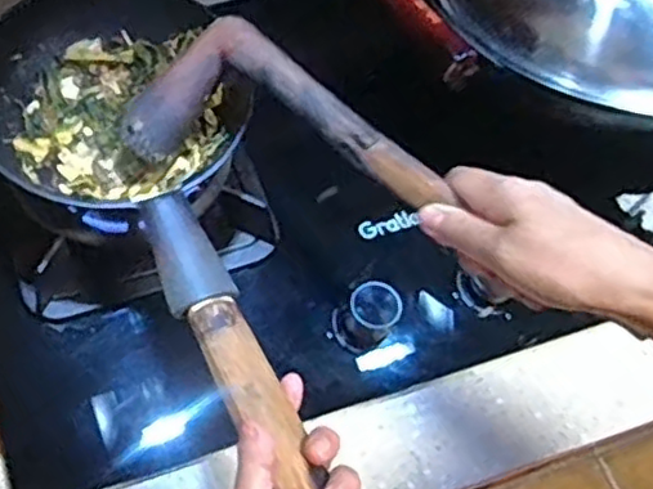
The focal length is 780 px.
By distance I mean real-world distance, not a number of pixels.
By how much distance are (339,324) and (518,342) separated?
0.489 feet

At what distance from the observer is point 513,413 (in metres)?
0.687

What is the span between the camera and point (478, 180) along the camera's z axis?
483 mm

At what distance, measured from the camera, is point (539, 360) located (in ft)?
2.327

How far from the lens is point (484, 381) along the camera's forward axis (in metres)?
0.697

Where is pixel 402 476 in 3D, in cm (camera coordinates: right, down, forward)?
(5.7, 18.6, 64.5)

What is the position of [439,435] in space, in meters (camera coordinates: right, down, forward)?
(0.088, 0.157, 0.665)

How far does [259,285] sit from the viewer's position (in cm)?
68.9

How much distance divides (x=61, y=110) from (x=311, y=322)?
0.280 metres

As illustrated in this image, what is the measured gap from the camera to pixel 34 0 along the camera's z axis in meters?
0.625

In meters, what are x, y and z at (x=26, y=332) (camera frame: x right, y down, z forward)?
(-0.254, 0.074, 0.629)

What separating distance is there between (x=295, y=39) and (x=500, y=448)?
1.559ft

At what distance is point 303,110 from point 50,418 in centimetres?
32.4

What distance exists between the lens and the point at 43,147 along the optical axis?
1.997ft

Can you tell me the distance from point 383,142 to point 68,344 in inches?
12.59

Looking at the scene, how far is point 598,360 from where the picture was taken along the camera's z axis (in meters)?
0.714

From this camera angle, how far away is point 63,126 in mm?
633
